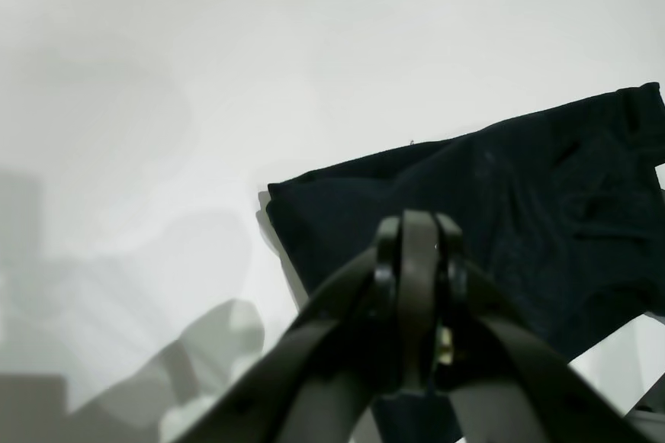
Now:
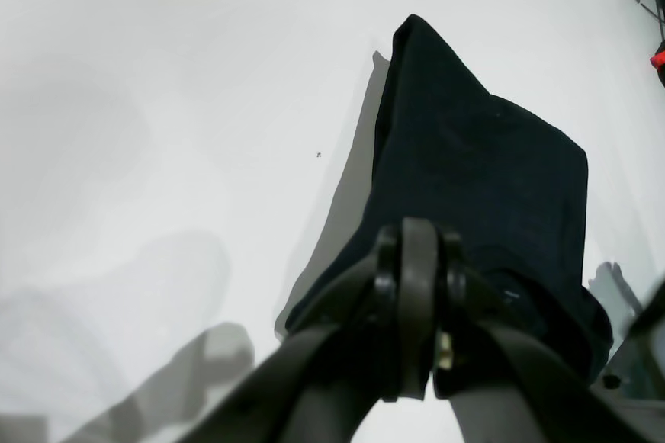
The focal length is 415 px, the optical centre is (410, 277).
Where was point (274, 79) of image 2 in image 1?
[387, 67]
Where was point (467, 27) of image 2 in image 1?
[558, 35]
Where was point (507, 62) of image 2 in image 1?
[592, 72]
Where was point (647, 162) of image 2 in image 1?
out of view
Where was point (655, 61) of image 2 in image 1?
out of view
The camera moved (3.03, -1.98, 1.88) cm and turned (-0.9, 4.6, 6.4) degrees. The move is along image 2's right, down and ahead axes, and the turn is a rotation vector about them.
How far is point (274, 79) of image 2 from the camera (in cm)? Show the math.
Same point in image 1: (387, 67)
Lens distortion: small
Without the rotation = (387, 67) rotated by (0.9, -4.6, -6.4) degrees = (329, 62)
Shift in x = 329 - 274 = 55 px
Pixels from centre = 329 - 410 = -81 px
Depth = (focal length * move right - pixels from centre * move ahead) / shift = (415 * 3.03 - (-81) * 1.88) / 55 = (1257.45 - (-152.28)) / 55 = 1409.73 / 55 = 25.6 cm
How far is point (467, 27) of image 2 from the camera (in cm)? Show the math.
Same point in image 1: (558, 35)
Lens distortion: small
Without the rotation = (558, 35) rotated by (0.9, -4.6, -6.4) degrees = (495, 19)
Shift in x = 495 - 467 = 28 px
Pixels from centre = 495 - 410 = 85 px
Depth = (focal length * move right - pixels from centre * move ahead) / shift = (415 * 3.03 - 85 * 1.88) / 28 = (1257.45 - 159.8) / 28 = 1097.65 / 28 = 39.2 cm
